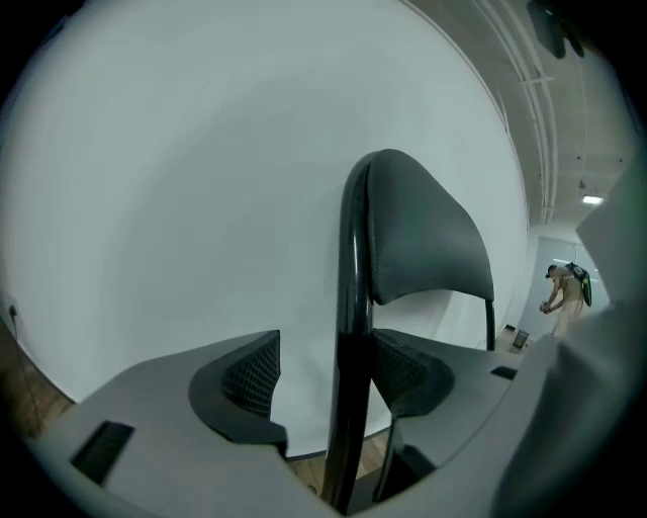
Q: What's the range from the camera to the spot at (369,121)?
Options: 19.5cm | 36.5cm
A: 19.5cm
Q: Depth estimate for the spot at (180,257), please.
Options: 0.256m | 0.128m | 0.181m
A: 0.181m
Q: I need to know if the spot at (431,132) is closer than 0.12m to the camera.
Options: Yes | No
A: No
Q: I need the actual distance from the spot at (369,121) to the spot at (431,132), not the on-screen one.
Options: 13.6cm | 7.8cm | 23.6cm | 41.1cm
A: 13.6cm
